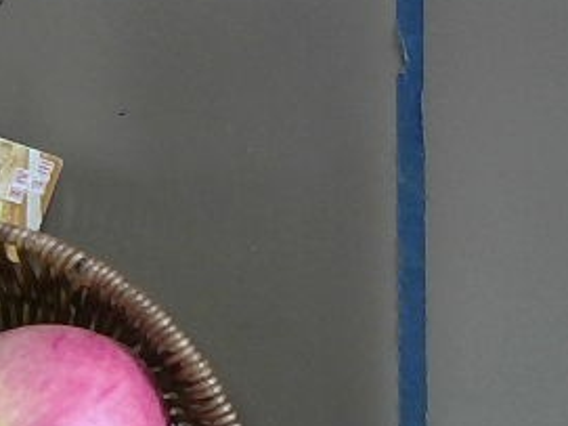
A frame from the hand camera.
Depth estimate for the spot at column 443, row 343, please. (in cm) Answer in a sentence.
The picture puts the spot at column 443, row 343 at a depth of 35.6 centimeters.
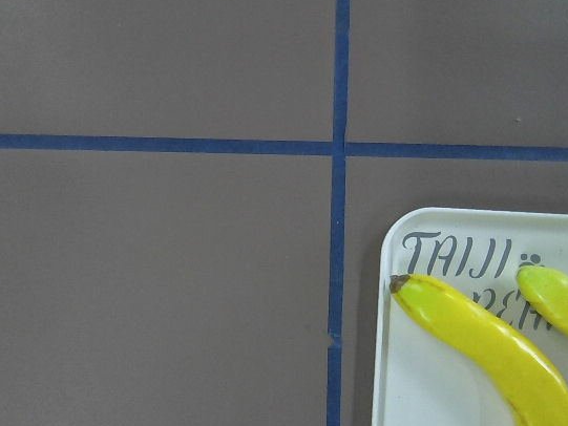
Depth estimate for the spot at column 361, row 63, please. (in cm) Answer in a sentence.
The picture puts the spot at column 361, row 63 at a depth of 34.9 centimeters.
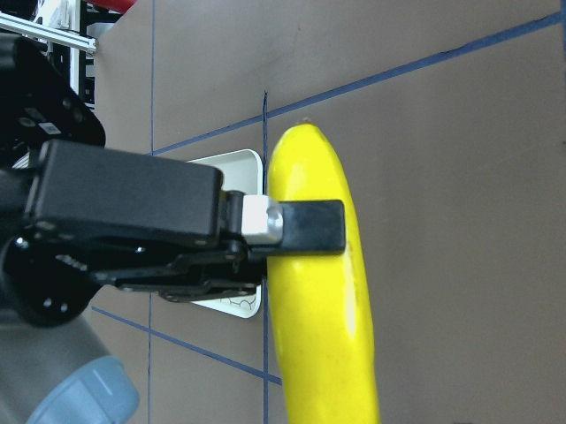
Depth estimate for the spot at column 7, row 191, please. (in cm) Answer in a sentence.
The picture puts the spot at column 7, row 191 at a depth of 13.1 centimeters.
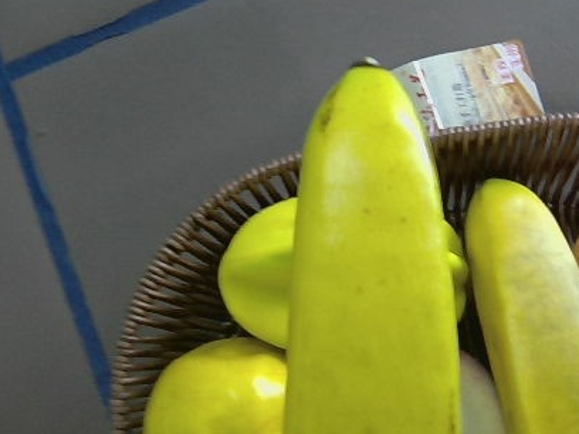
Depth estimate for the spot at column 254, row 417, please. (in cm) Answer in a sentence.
The picture puts the spot at column 254, row 417 at a depth of 24.6 centimeters.
